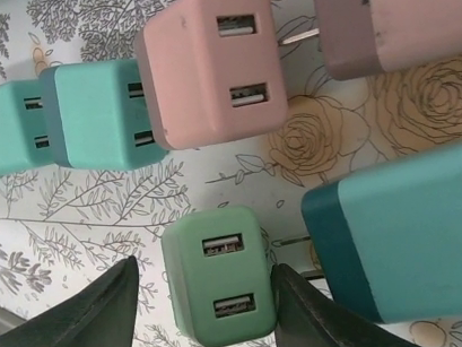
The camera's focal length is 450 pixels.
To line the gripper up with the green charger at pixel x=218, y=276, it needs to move 5 mm right.
